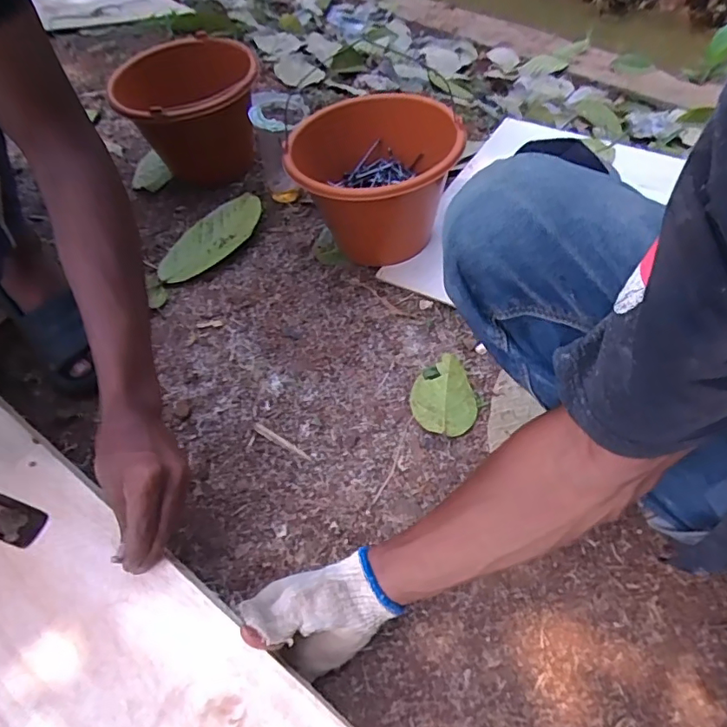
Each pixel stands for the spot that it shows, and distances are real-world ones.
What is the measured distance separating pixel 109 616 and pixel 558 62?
2.48 m

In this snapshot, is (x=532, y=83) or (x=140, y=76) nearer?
(x=140, y=76)

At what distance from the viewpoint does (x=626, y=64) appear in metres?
2.11

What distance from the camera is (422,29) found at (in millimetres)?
2282

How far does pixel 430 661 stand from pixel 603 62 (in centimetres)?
241.4

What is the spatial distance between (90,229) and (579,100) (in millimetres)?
2077

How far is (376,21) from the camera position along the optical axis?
7.372ft

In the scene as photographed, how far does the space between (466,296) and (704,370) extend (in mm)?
142

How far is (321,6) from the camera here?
7.080 ft

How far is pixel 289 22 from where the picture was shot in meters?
1.88

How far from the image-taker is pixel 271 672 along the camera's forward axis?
414 mm

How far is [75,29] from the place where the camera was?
1.09 metres

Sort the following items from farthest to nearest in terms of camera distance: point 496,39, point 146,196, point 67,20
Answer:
point 496,39 > point 67,20 > point 146,196

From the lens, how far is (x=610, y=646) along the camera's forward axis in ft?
1.64

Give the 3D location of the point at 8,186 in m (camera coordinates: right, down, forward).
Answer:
(-0.382, -0.190, 0.565)

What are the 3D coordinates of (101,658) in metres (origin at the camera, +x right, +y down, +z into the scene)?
(-0.211, 0.238, 0.423)

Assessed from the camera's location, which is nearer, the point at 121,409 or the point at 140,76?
the point at 121,409

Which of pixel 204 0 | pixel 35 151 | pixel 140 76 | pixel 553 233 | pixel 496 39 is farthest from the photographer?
pixel 496 39

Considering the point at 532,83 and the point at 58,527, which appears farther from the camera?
the point at 532,83

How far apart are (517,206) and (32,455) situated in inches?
19.46

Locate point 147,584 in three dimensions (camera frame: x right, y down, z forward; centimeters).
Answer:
(-18.4, 18.8, 44.8)

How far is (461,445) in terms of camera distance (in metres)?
0.63

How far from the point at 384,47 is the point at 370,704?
2.18 m
